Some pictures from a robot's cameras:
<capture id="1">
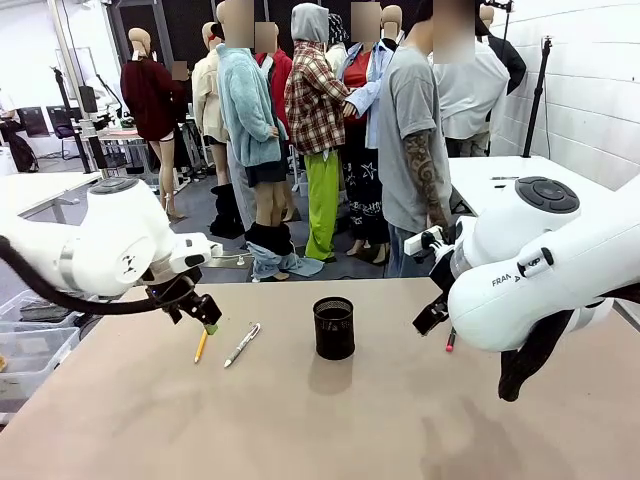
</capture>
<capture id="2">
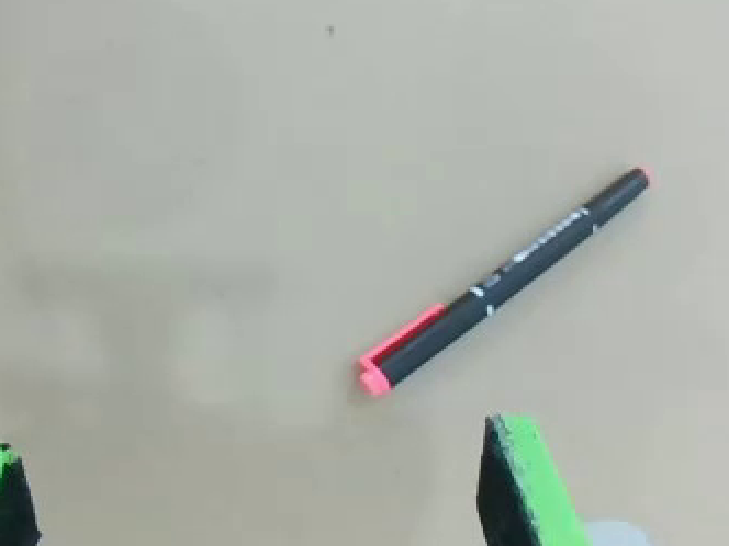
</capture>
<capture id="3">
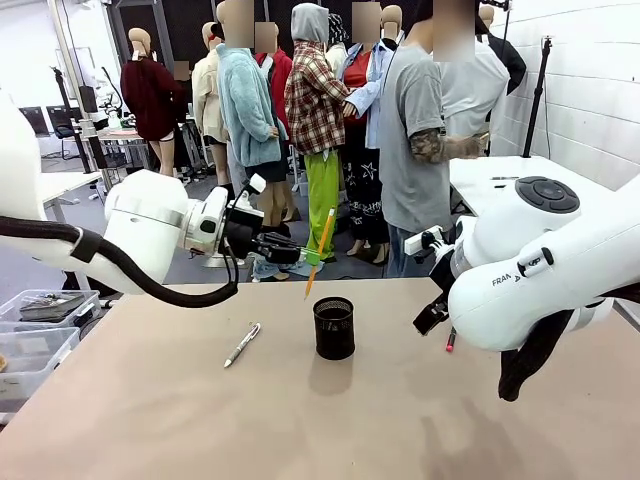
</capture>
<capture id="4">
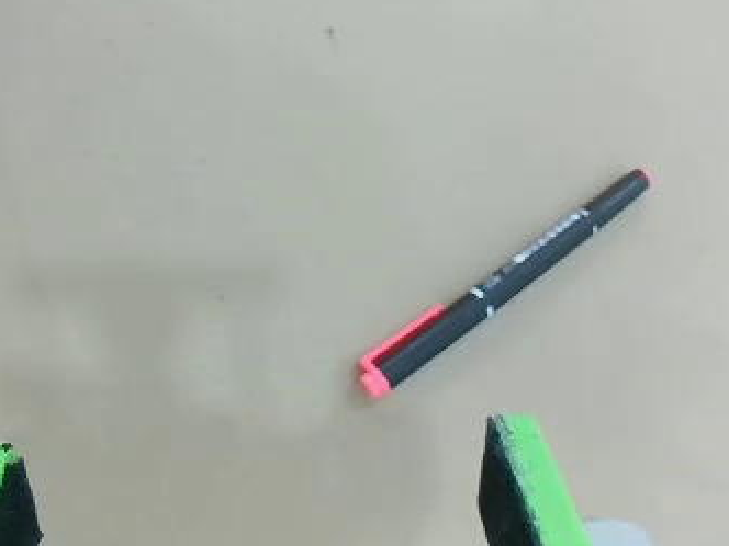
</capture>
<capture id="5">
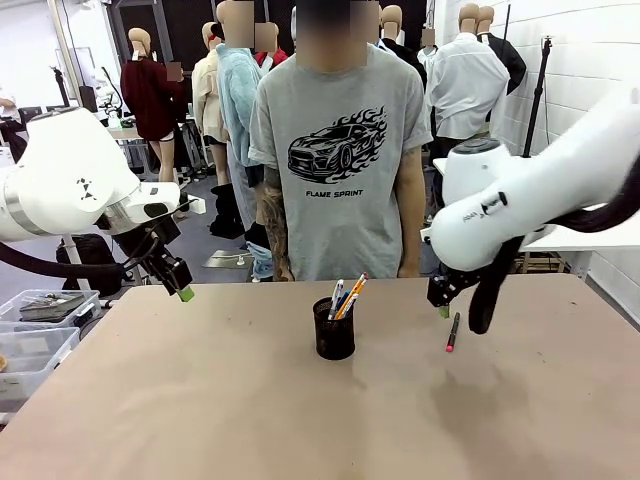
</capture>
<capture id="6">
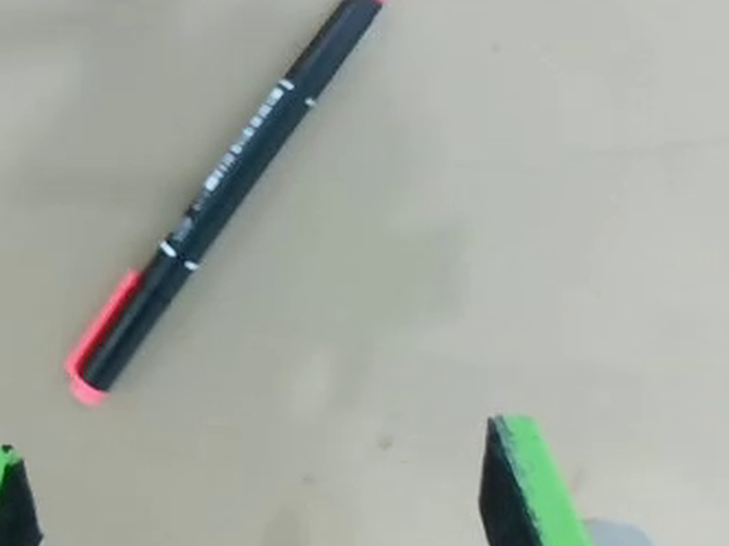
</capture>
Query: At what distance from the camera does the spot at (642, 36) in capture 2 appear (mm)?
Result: 298
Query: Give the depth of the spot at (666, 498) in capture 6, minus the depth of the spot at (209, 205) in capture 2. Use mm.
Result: 40
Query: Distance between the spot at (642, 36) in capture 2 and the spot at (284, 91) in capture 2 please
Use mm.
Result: 149
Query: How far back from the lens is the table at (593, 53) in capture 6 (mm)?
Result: 222
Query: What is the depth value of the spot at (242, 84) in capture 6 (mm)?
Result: 195
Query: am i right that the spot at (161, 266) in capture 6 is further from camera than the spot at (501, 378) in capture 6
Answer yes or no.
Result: No.
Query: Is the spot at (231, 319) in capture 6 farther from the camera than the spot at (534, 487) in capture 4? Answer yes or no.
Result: Yes.
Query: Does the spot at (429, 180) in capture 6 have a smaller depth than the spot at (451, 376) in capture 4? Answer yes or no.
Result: Yes.
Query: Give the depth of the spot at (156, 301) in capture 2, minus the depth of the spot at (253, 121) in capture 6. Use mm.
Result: 43
